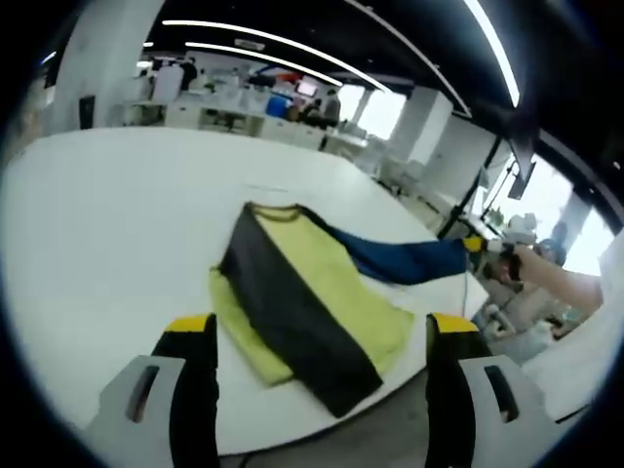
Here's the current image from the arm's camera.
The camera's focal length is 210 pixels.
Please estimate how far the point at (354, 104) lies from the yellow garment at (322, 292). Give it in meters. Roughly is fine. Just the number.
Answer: 8.2
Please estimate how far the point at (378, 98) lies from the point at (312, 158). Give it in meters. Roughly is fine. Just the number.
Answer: 6.7
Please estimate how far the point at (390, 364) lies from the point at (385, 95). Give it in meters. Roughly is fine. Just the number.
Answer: 7.5
